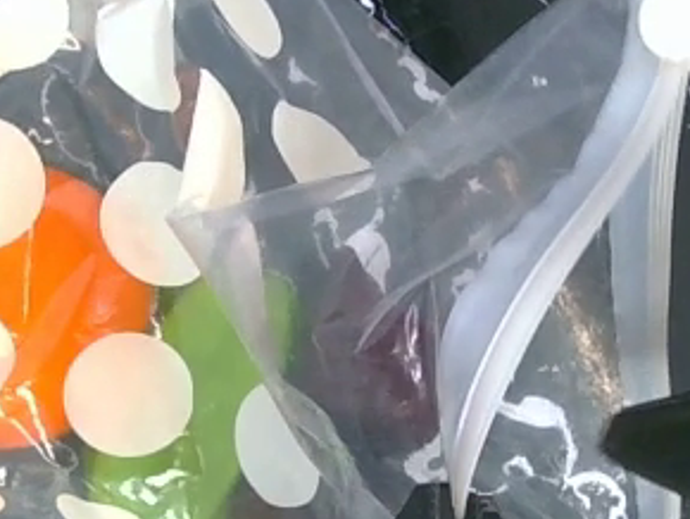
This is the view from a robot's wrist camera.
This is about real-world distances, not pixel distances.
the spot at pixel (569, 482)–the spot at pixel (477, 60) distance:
0.158 metres.
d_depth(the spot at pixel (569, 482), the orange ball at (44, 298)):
0.099 metres.
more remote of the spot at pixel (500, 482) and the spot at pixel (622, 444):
The spot at pixel (500, 482).
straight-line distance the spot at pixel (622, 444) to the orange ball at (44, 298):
0.144 metres.
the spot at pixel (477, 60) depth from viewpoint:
0.337 metres.
